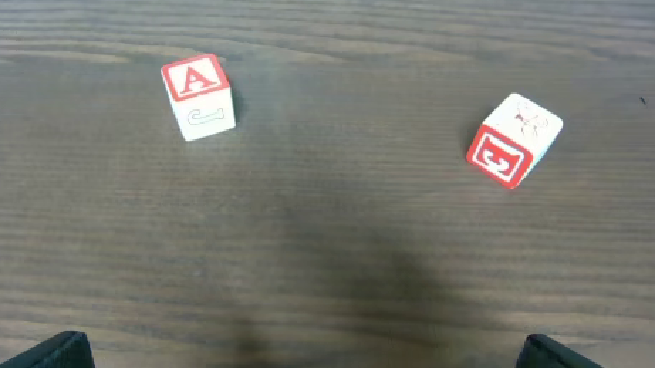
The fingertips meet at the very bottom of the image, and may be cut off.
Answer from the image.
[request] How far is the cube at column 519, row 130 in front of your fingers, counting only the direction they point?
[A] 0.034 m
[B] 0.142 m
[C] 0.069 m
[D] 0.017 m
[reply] [B] 0.142 m
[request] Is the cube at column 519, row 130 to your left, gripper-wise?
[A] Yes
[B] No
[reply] [B] No
